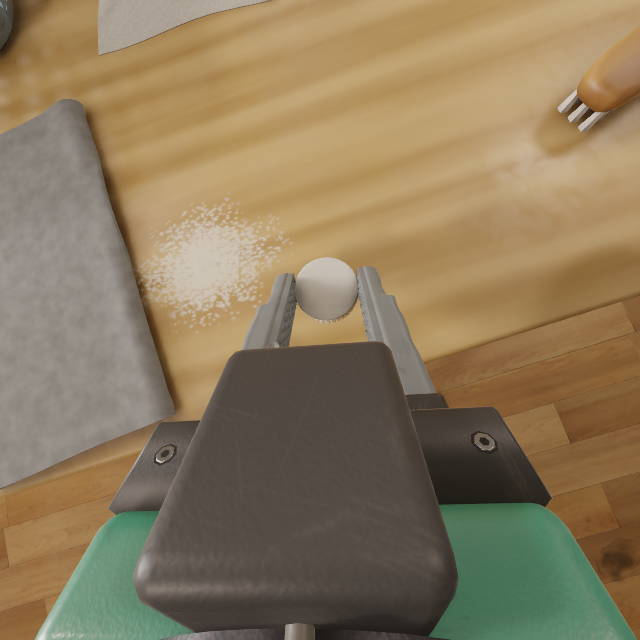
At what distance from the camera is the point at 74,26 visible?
27.1 cm

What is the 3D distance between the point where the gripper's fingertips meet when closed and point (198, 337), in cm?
12.5

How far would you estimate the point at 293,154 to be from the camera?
235 millimetres

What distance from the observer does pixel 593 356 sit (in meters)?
0.93

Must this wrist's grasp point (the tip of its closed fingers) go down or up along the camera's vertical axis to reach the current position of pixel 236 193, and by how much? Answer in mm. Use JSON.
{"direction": "up", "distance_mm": 87}

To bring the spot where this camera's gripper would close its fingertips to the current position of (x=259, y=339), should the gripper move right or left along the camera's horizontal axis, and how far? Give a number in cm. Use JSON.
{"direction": "left", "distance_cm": 2.8}

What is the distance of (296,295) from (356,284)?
0.04m

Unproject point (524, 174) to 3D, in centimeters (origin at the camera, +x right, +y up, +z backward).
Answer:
(16.3, 11.6, -21.6)

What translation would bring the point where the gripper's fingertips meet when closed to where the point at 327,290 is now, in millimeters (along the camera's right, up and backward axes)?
(0, -6, 10)

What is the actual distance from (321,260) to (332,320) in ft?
0.12

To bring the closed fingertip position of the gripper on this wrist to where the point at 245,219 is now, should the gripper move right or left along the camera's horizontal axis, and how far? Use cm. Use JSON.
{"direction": "left", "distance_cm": 6.8}

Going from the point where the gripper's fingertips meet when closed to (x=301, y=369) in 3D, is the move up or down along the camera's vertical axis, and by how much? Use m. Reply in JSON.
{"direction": "down", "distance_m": 0.032}

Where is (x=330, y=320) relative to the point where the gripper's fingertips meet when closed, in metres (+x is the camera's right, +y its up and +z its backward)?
(0.002, -0.023, 0.008)

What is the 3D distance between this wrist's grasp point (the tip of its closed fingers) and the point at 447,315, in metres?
0.11

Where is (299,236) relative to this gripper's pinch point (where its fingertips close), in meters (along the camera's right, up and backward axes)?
(-0.021, 0.047, -0.060)

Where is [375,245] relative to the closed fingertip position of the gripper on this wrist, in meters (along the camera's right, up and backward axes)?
(0.041, 0.037, -0.053)

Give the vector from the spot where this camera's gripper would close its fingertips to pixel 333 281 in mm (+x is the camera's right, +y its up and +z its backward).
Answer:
(4, -1, 10)

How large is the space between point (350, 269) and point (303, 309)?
3.6 cm

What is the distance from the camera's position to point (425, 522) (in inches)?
1.04

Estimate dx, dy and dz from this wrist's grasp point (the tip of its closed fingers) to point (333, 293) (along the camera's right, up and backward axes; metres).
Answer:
(0.004, -0.008, 0.011)
